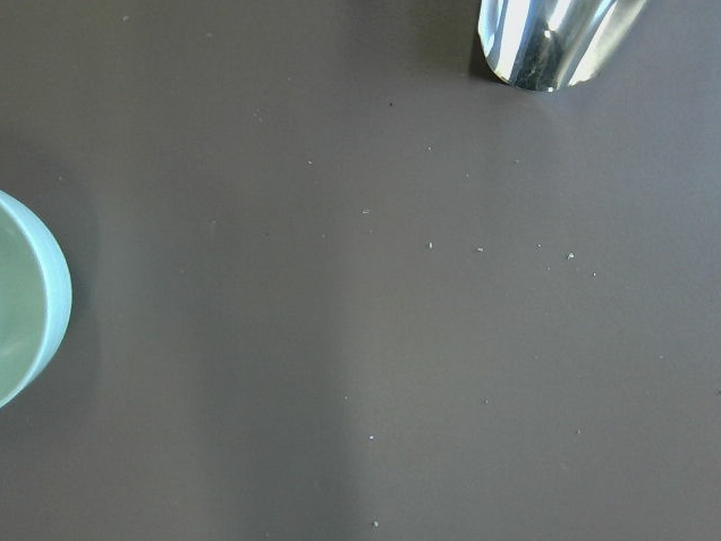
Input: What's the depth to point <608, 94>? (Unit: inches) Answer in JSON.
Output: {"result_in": 11.4}
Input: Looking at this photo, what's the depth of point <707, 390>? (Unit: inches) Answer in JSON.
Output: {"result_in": 12.1}
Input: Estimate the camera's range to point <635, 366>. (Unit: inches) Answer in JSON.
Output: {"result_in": 12.1}
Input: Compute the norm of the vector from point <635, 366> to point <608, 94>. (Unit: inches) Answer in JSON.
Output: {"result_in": 6.2}
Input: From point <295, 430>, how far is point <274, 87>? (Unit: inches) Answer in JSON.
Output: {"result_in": 8.0}
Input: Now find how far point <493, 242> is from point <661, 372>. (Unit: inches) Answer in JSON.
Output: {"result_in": 4.9}
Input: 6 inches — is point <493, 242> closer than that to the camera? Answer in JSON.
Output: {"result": false}
